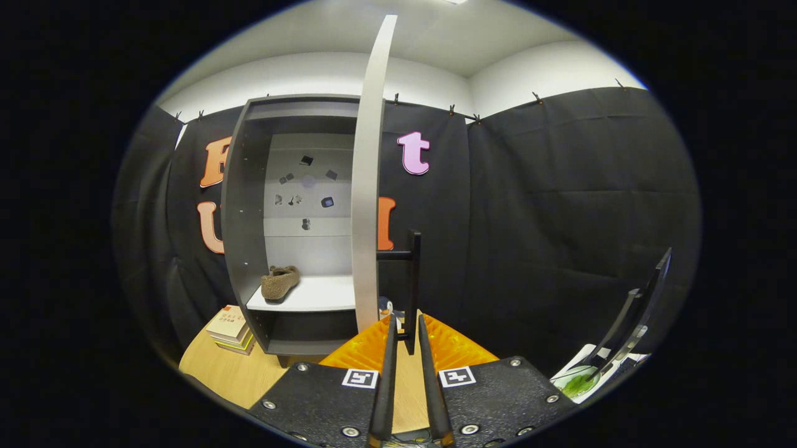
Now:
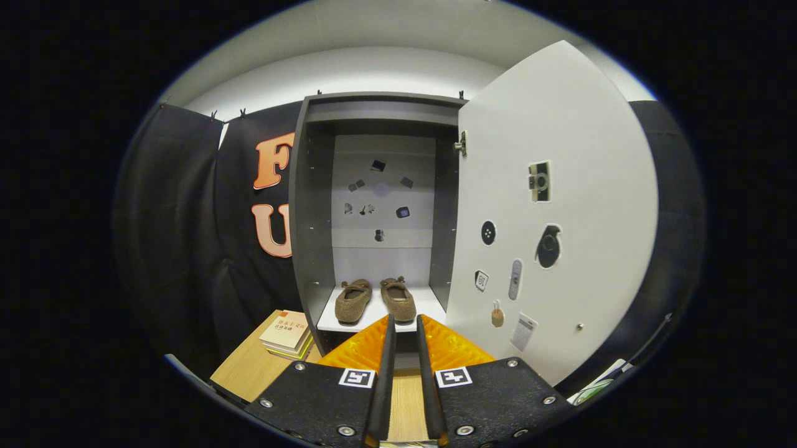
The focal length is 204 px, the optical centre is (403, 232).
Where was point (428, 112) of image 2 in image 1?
[344, 108]
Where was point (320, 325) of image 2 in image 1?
[249, 304]
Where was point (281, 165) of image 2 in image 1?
[226, 164]
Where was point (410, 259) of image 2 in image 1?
[333, 246]
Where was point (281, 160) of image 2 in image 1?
[227, 159]
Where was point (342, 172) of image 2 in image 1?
[274, 166]
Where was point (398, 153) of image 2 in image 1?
[325, 148]
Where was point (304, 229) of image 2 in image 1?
[234, 211]
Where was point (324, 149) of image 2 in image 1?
[261, 147]
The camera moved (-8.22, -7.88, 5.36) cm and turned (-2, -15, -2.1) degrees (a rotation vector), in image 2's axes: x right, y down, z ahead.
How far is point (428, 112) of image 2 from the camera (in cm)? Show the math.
Match in image 1: (344, 108)
Lens distortion: too large to triangulate
Depth ≈ 38.0 cm
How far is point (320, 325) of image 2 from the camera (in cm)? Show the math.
Match in image 1: (249, 304)
Lens distortion: too large to triangulate
Depth ≈ 42.5 cm
